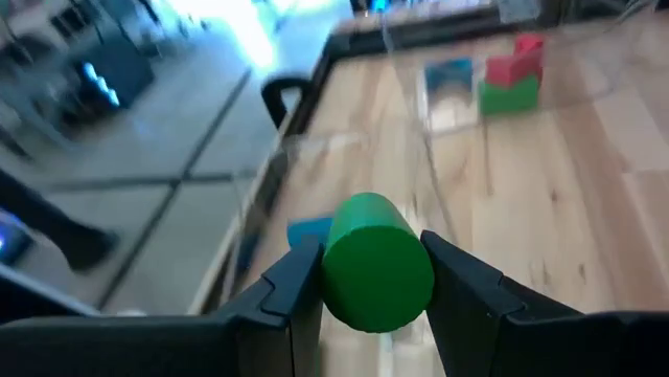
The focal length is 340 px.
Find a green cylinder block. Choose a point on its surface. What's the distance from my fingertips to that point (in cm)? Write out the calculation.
Where the fingertips would meet: pixel (369, 251), depth ≈ 11.0 cm
Green cylinder block: pixel (377, 261), depth ≈ 8.7 cm
Forward = object depth − fingertip depth = 8.7 − 11.0 = -2.3 cm
Right of the fingertips ≈ 0.0 cm
Down from the fingertips ≈ -0.1 cm
Distance = √(forward² + right² + down²) = √((-2.3)² + 0.0² + (-0.1)²) = 2.3 cm
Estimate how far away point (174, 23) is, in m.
3.697
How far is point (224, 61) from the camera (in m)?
3.188
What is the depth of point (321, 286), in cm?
8.8
